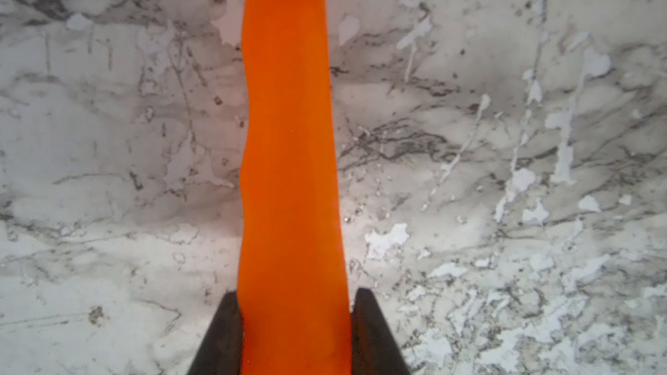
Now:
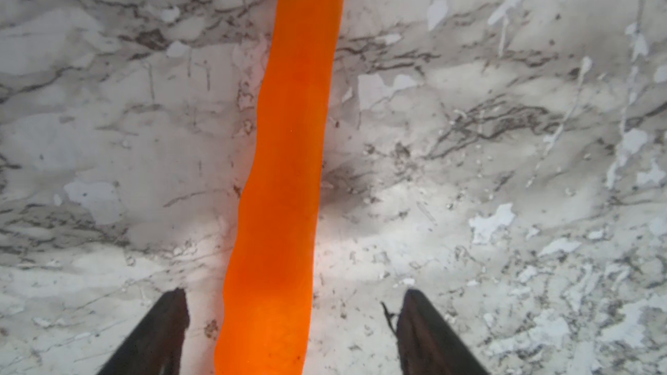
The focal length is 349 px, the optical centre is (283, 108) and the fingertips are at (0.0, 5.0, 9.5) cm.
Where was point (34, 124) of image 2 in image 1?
out of view
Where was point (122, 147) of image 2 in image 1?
[10, 116]
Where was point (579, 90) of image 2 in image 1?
[477, 125]
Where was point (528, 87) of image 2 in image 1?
[430, 115]
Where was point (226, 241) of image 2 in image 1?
[118, 227]
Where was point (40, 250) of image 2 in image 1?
out of view
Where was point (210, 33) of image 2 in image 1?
[115, 11]
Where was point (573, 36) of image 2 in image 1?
[475, 73]
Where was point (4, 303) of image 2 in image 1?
out of view
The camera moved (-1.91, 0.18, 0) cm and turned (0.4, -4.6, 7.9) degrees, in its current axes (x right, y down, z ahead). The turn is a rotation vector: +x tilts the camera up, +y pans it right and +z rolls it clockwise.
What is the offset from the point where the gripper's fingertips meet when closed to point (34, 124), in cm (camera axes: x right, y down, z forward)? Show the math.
In image 1: out of view, so can't triangulate
Estimated depth ≈ 9.7 cm
Right of the camera = (x − centre x) × depth / focal length = (34 − 283) × 9.7 / 349 = -6.9 cm
Down from the camera = (y − centre y) × depth / focal length = (124 − 108) × 9.7 / 349 = 0.4 cm
From the fingertips = (right, down, depth) − fingertips = (-6.9, 0.4, 9.7) − (0.0, 5.0, 9.5) = (-6.9, -4.6, 0.2) cm
Would closing now pinch that exact spot? no
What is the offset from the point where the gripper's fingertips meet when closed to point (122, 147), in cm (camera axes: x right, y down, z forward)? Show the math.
In image 1: (10, 116)
Lens distortion: small
With the camera's turn undone = (10, 116) rotated by (-0.4, 4.6, -7.9) degrees = (56, 151)
Shift in x = 56 − 122 = -66 px
Pixels from centre = 56 − 283 = -227 px
Depth = (focal length × move right − pixels from centre × move ahead) / shift = (349 × (-1.91) − (-227) × 0) / (-66) = (-666.59 − 0) / (-66) = -666.59 / (-66) = 10.1 cm
Right of the camera = (x − centre x) × depth / focal length = (122 − 283) × 10.1 / 349 = -4.7 cm
Down from the camera = (y − centre y) × depth / focal length = (147 − 108) × 10.1 / 349 = 1.1 cm
From the fingertips = (right, down, depth) − fingertips = (-4.7, 1.1, 10.1) − (0.0, 5.0, 9.5) = (-4.7, -3.9, 0.6) cm
Would closing now pinch that exact spot? no
